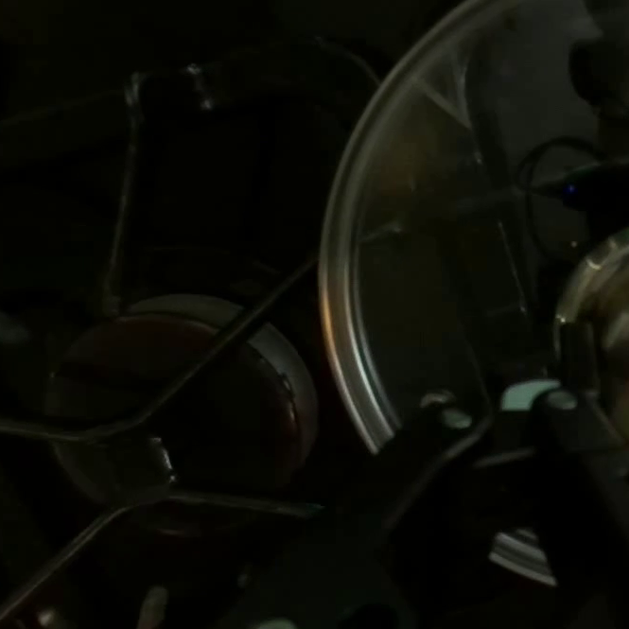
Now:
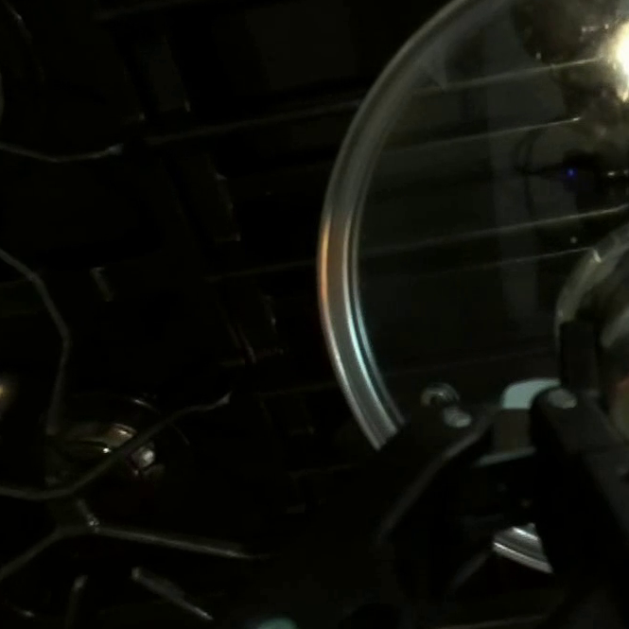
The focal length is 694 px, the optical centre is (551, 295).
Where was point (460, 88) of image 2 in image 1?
moved
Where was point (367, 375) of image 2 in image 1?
moved
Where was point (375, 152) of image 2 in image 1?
moved
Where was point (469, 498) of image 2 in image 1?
on the gripper
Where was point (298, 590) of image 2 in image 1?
on the gripper
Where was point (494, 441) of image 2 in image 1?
on the gripper
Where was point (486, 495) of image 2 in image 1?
on the gripper
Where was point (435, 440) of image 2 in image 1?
on the gripper
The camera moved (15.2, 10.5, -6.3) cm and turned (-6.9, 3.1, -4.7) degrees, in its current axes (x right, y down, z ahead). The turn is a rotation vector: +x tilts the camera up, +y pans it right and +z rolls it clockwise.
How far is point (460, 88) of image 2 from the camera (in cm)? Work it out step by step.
In image 1: it moved, so can't triangulate
Depth by eye ≈ 18.0 cm
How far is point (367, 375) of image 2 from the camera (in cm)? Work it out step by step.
In image 1: it moved, so can't triangulate
Depth by eye ≈ 20.7 cm
